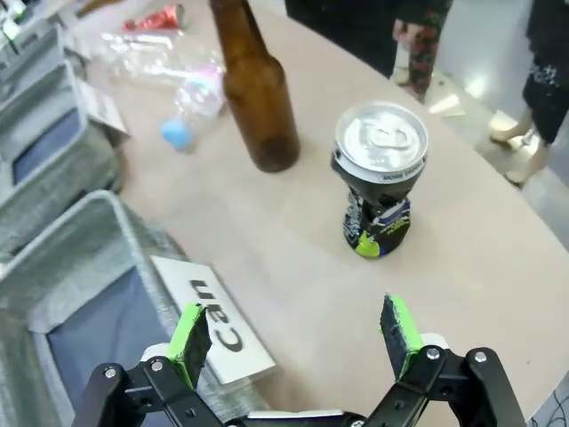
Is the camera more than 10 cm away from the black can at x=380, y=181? Yep.
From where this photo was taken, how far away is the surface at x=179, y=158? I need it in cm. 36.1
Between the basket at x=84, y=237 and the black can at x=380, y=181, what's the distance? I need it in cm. 27.2
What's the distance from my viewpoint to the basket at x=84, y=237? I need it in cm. 27.3
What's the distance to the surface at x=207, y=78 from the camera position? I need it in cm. 34.6
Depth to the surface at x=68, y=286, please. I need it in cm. 29.4
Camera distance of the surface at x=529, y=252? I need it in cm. 24.9
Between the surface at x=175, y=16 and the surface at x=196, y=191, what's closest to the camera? surface at x=196, y=191
